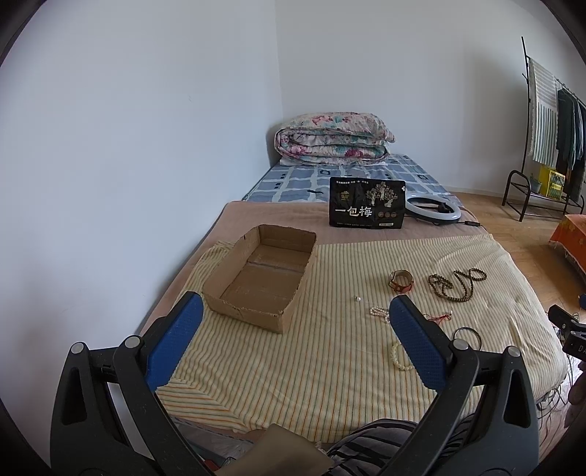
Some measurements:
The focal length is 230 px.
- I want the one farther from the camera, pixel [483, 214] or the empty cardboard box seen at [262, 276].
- Comparing how far pixel [483, 214] and the empty cardboard box seen at [262, 276] are from the camera, the farther is pixel [483, 214].
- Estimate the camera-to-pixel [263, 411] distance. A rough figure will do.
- The camera is separated from pixel [263, 411] by 25 cm.
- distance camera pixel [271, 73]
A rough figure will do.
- The distance from the camera to pixel [271, 73] is 130 cm.
